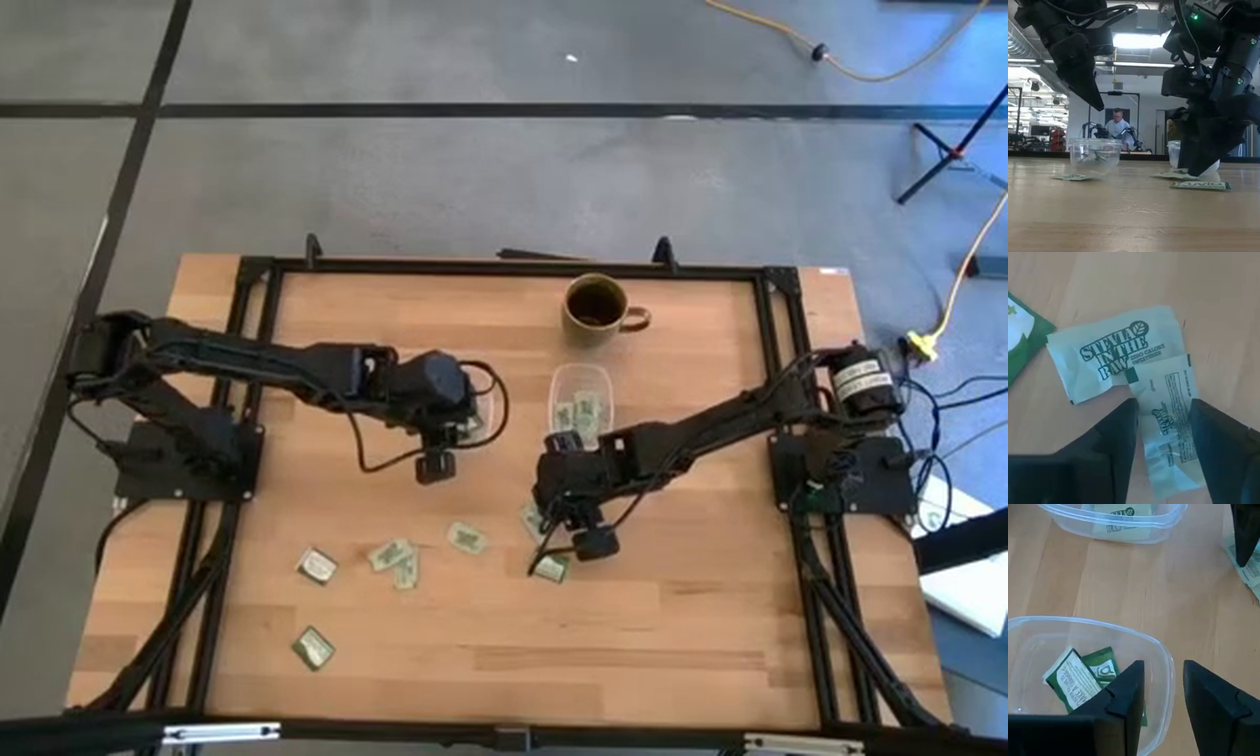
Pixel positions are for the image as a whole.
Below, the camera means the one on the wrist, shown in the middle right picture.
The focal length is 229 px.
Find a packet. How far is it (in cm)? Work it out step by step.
Pixel: (1167, 430)
Opposite edges: (1158, 361), (1185, 490)
Apparent size = sqrt((1185 - 1158)**2 + (490 - 361)**2) = 132 px
Actual size ~ 6.4 cm
Depth = focal length * actual size / apparent size = 229 * 6.4 / 132 = 11.1 cm
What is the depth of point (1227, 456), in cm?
7.2
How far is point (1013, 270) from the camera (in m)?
0.106
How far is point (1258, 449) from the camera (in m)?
0.062
